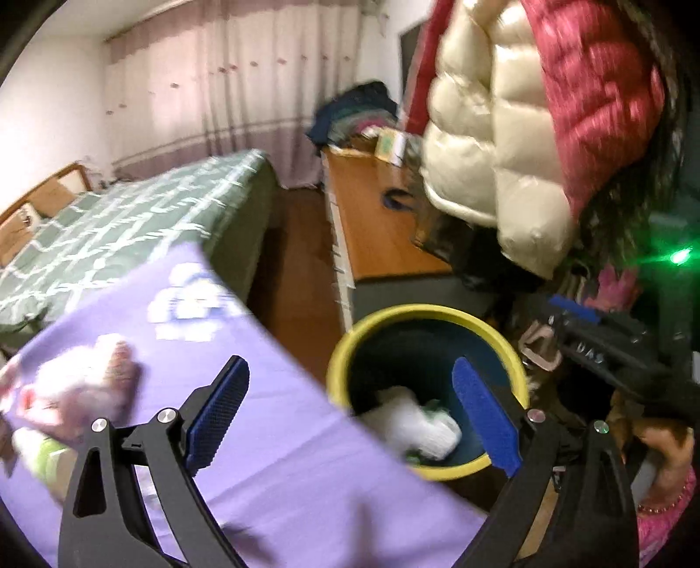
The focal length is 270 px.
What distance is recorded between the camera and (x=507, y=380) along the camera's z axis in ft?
0.942

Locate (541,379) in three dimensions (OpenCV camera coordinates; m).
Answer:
(0.334, 0.157, 0.353)

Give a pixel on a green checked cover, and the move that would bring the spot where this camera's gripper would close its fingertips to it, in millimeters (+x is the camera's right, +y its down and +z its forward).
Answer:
(131,227), offset (-991, -311, 792)

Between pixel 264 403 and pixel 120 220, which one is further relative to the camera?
pixel 120 220

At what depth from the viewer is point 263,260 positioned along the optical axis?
1.762 metres

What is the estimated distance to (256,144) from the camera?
7.826ft

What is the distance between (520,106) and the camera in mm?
219

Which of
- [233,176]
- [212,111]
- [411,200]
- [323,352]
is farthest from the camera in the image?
[212,111]

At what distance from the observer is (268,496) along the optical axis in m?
0.145

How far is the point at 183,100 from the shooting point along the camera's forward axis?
6.349 ft

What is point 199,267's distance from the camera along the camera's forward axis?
1.088 feet

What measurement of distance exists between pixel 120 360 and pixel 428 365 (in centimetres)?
41.8

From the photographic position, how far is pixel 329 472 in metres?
0.161

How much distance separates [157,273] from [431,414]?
0.483 m

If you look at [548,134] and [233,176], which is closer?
[548,134]

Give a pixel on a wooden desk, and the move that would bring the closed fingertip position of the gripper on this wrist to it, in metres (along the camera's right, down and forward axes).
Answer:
[376, 227], offset (0.090, -0.220, 0.685)

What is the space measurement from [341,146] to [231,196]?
1010 mm

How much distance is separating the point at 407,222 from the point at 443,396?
58.4 cm

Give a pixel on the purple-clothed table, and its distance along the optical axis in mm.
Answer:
[279,437], 183 mm

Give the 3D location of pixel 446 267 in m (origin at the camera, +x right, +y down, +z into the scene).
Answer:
(0.253, -0.052, 0.649)
